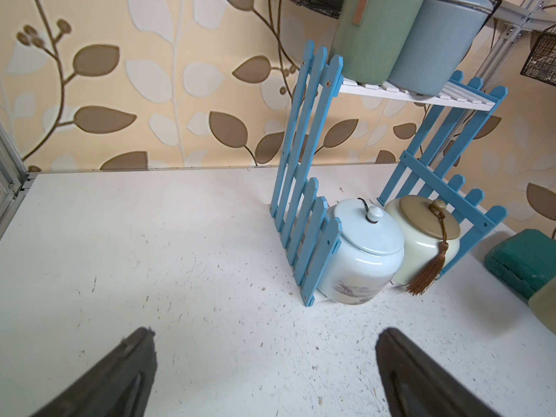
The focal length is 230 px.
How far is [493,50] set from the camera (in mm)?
694

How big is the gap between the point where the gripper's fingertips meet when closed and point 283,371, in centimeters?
24.6

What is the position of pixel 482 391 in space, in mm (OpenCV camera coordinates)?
(283, 238, 337)

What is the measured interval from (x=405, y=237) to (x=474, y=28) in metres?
0.254

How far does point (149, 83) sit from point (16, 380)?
0.447m

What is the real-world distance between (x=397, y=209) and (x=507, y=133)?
1.994 feet

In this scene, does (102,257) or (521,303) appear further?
(521,303)

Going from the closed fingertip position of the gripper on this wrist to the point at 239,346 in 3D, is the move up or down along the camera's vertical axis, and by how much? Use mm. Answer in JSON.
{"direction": "down", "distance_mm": 120}

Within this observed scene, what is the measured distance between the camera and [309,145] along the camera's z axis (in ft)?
1.050

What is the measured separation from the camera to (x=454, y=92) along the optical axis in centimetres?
35.9

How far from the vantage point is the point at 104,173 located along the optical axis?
1.555 feet

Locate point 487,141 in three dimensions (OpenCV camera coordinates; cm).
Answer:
(65.9, -19.8, 76.3)

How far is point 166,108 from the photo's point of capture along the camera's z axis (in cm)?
47.7

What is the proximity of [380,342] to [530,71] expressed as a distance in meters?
0.784

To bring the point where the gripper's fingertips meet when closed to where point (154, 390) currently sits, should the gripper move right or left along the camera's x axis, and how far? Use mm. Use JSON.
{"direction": "left", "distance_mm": 134}

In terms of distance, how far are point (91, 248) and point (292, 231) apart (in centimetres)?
32.4

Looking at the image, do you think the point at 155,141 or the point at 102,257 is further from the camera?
the point at 155,141

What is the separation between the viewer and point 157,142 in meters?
0.512

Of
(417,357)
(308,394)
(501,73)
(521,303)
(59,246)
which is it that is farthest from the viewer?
(501,73)

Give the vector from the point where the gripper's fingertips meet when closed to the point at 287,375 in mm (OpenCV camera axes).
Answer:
(15, 146, 198)

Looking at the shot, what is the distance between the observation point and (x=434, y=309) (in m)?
0.418

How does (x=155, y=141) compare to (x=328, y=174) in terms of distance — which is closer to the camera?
(x=155, y=141)

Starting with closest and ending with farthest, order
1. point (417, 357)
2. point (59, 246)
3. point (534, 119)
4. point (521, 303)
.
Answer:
point (417, 357) → point (59, 246) → point (521, 303) → point (534, 119)

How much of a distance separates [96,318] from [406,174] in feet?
2.163

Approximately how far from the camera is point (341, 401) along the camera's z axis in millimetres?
287

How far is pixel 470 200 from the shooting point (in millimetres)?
409

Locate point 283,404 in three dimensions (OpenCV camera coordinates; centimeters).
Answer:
(0.5, 21.4, 27.2)
